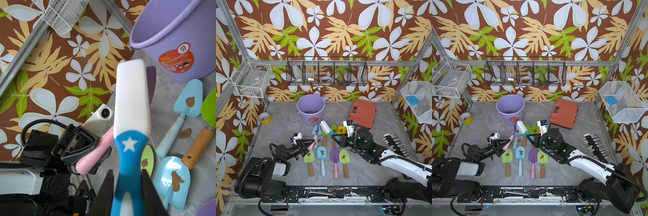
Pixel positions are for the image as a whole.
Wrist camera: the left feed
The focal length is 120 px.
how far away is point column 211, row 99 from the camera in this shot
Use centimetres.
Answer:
23.9 cm
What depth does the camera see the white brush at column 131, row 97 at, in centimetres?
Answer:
11.8 cm
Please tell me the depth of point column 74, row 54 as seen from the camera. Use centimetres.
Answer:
62.5 cm
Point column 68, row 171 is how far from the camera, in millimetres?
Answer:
317 mm
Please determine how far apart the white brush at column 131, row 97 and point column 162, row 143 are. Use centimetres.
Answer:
20.7 cm
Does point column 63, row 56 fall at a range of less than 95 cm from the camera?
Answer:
Yep
